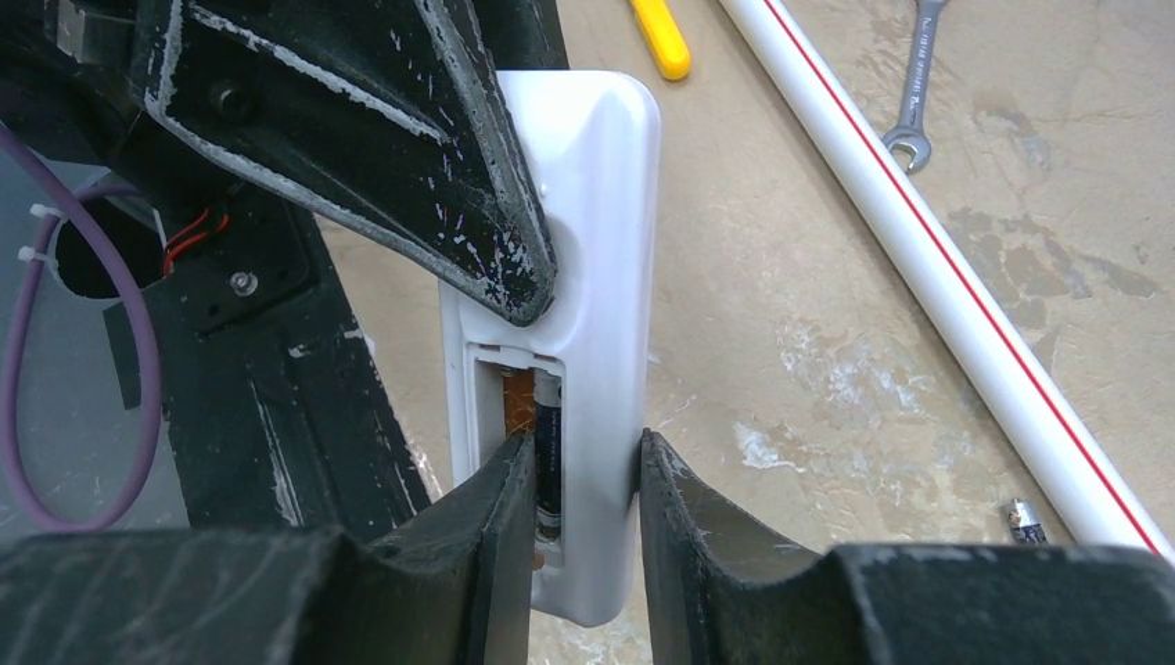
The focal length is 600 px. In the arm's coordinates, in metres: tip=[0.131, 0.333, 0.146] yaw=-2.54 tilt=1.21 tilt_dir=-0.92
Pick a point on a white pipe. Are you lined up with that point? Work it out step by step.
White pipe: pixel (1103, 513)
Spot straight below the gripper: (590, 447)
Error right in the picture ≈ 0.176 m
Error up in the picture ≈ -0.008 m
Picture right, in the arm's axes = (cos(yaw), sin(yaw)) = (cos(-2.54), sin(-2.54)) = (-0.824, -0.566)
Picture up, in the arm's axes = (-sin(yaw), cos(yaw)) = (0.566, -0.824)
Move = error right × picture right + error up × picture up = 0.176 × (-0.824, -0.566) + (-0.008) × (0.566, -0.824) = (-0.150, -0.093) m
New position = tip + move = (0.131, 0.333) + (-0.150, -0.093) = (-0.019, 0.240) m
Length of the move = √((-0.150)² + (-0.093)²) = 0.176 m
Lined up (within 0.02 m)? 0.176 ≥ 0.02, so no
